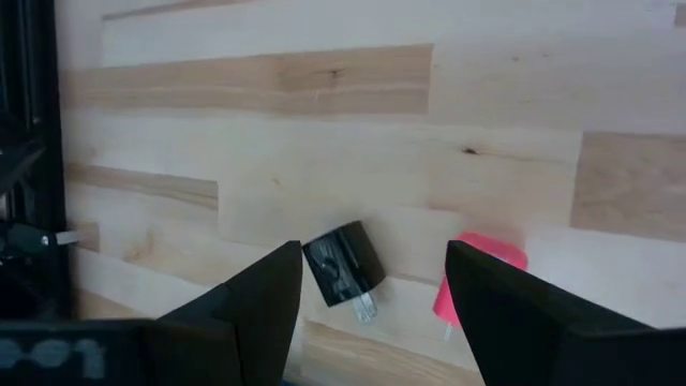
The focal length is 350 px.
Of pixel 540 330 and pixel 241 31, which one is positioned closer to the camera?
pixel 540 330

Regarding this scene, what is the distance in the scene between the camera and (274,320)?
7.8cm

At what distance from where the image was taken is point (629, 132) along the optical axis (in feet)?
0.502

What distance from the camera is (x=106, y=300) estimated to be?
346 mm

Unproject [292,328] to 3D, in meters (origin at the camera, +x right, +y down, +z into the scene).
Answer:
(-0.015, 0.036, 0.094)

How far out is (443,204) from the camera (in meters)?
0.192

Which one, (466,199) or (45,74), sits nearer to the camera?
(466,199)

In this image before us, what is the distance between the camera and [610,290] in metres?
0.161

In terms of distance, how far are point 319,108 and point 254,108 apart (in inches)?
2.08

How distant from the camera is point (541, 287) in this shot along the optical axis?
7.3 cm

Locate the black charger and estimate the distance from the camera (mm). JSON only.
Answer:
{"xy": [343, 269], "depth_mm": 187}

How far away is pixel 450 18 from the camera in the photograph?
0.181 meters

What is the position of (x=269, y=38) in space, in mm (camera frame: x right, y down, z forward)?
(-51, -107, 233)

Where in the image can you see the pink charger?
(494, 248)

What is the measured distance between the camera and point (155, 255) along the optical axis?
30.6cm

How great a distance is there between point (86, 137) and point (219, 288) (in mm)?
358

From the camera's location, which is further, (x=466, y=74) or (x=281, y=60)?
(x=281, y=60)

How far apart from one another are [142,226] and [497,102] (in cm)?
30.3

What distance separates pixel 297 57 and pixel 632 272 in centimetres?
21.6
